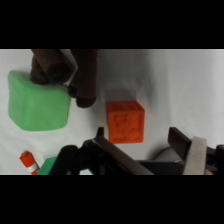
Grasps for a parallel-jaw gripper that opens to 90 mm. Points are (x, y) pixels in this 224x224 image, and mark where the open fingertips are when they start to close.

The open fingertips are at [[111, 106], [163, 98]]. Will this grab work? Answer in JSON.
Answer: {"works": false, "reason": "finger_hits_object"}

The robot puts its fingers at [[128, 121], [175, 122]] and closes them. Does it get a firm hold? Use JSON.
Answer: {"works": false, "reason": "finger_hits_object"}

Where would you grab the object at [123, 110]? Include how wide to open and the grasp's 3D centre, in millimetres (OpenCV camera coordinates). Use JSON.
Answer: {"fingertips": [[102, 121], [146, 118]], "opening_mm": 76, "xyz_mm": [20, 11, 207]}

